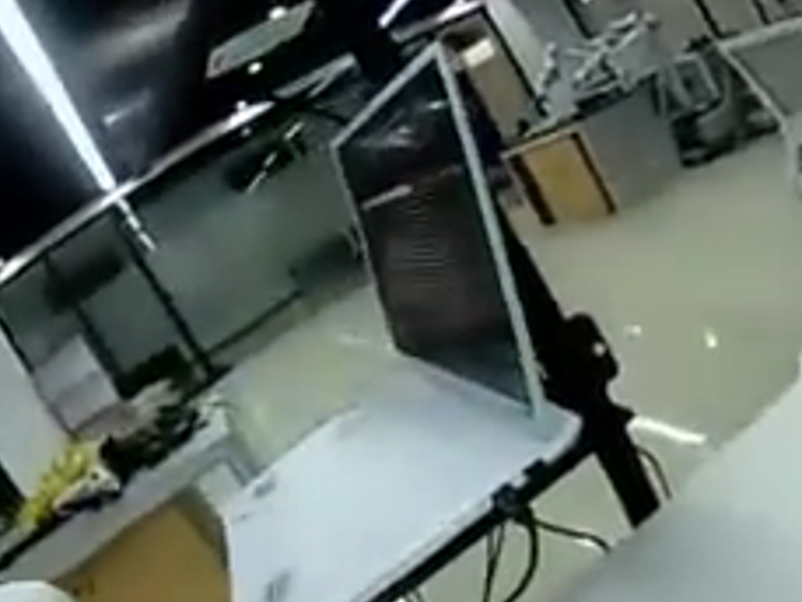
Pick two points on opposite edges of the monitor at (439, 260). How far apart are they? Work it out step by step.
Actual span: about 22.8 cm
Edges: (389, 89), (477, 387)
Span in the image = sqrt((477 - 389)^2 + (387 - 89)^2) = 311 px
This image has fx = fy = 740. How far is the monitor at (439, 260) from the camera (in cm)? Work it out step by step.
Distance from the camera = focal length * actual span / span in the image = 740 * 22.8 / 311 = 54.3 cm
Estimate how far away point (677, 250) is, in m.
3.464
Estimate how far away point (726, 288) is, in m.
2.754
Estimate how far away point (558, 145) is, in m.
4.560
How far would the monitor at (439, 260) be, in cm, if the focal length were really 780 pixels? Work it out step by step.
Distance from the camera = focal length * actual span / span in the image = 780 * 22.8 / 311 = 57.2 cm
